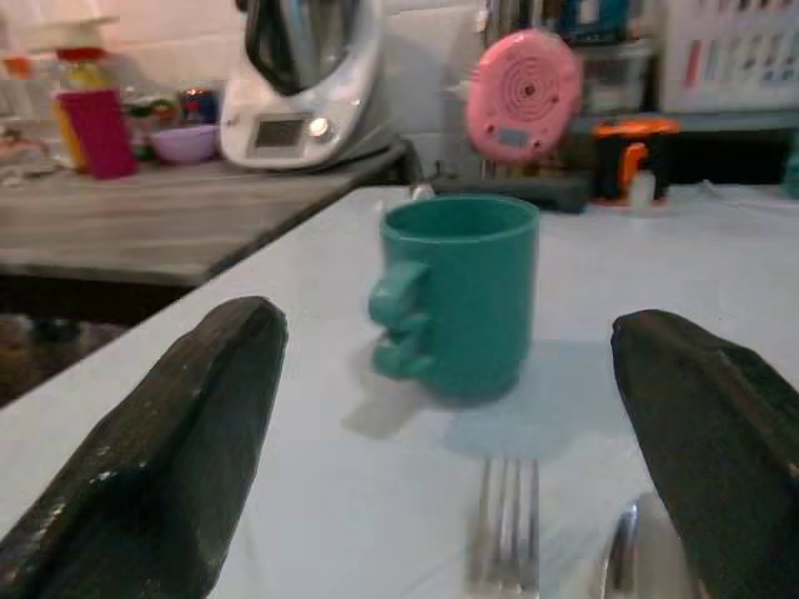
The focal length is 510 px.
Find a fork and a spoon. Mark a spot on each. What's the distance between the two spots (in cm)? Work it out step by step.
Fork: pixel (506, 522), depth ≈ 18.8 cm
Spoon: pixel (639, 552), depth ≈ 15.4 cm
Offset in the image plane ≈ 3.4 cm
Depth offset = 18.8 - 15.4 = 3.4 cm
Total distance = sqrt(offset in the image plane^2 + depth offset^2) = sqrt(3.4^2 + 3.4^2) = 4.8 cm
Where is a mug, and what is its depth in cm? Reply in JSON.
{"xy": [458, 296], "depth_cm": 22.1}
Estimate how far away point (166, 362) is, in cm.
7.1
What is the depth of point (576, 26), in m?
0.70
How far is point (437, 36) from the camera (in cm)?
91.2
